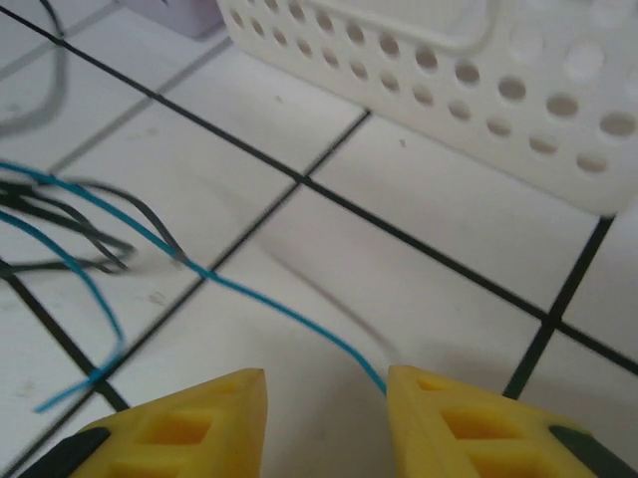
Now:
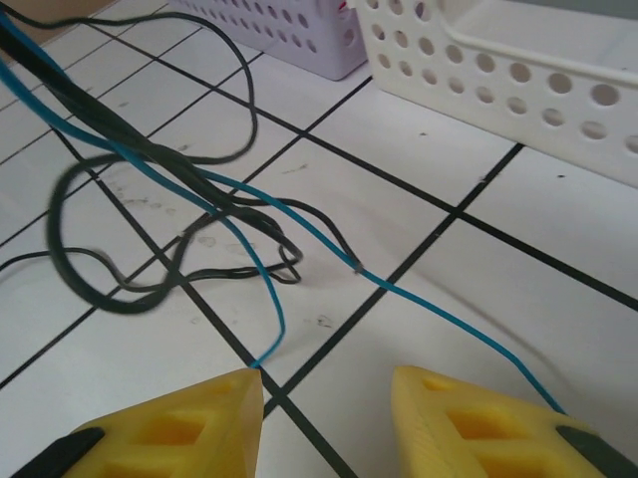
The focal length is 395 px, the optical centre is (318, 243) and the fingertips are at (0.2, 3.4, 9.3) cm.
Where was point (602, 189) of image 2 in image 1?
[436, 155]
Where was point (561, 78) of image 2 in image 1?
[388, 39]
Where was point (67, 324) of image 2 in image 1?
out of view
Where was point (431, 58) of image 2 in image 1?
[277, 15]
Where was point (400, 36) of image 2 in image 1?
out of view
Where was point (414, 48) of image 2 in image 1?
[260, 4]
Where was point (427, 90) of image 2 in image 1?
[279, 50]
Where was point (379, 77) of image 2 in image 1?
[234, 35]
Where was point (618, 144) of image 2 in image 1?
[443, 110]
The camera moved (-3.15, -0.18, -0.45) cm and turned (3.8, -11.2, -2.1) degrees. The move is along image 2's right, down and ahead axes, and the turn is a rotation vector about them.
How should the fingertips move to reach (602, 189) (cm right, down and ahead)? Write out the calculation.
Match in image 1: (436, 155)
Lens distortion: small
With the camera's turn undone = (436, 155) rotated by (-3.8, 11.2, 2.1) degrees = (527, 182)
Parallax in x = 527 − 602 = -75 px
Pixels from centre = 527 − 318 = 209 px
Depth = (focal length × move right − pixels from centre × move ahead) / parallax = (395 × (-3.15) − 209 × (-0.45)) / (-75) = (-1244.25 − (-94.05)) / (-75) = -1150.2 / (-75) = 15.3 cm
Right of the camera = (x − centre x) × depth / focal length = (602 − 318) × 15.3 / 395 = 11.0 cm
Down from the camera = (y − centre y) × depth / focal length = (189 − 243) × 15.3 / 395 = -2.1 cm
Offset = (right, down, depth) − fingertips = (11.0, -2.1, 15.3) − (0.2, 3.4, 9.3) = (10.8, -5.5, 6.0) cm
Would closing now pinch that exact spot? no
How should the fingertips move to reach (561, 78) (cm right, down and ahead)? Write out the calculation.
Match in image 1: (388, 39)
Lens distortion: small
With the camera's turn undone = (388, 39) rotated by (-3.8, 11.2, 2.1) degrees = (475, 65)
Parallax in x = 475 − 561 = -86 px
Pixels from centre = 475 − 318 = 157 px
Depth = (focal length × move right − pixels from centre × move ahead) / parallax = (395 × (-3.15) − 157 × (-0.45)) / (-86) = (-1244.25 − (-70.65)) / (-86) = -1173.6 / (-86) = 13.6 cm
Right of the camera ≈ 8.5 cm
Down from the camera ≈ -5.8 cm
Offset = (right, down, depth) − fingertips = (8.5, -5.8, 13.6) − (0.2, 3.4, 9.3) = (8.3, -9.2, 4.3) cm
Would closing now pinch that exact spot? no
